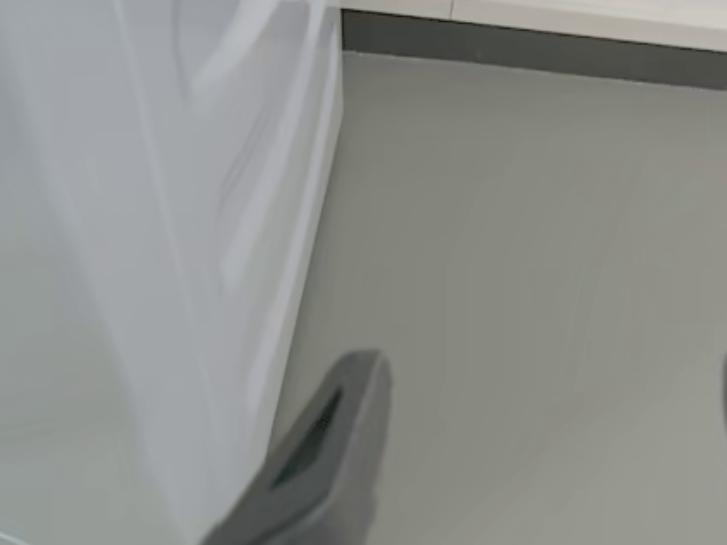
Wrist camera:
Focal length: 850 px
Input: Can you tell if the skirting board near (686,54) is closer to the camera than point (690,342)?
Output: no
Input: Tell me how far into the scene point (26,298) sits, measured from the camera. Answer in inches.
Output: ~10.6 inches
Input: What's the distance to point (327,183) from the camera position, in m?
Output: ~0.751 meters
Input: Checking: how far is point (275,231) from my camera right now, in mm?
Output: ~521 millimeters
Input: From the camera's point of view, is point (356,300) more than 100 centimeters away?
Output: no
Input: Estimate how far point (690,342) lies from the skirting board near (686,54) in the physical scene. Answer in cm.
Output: ~35.3 centimeters
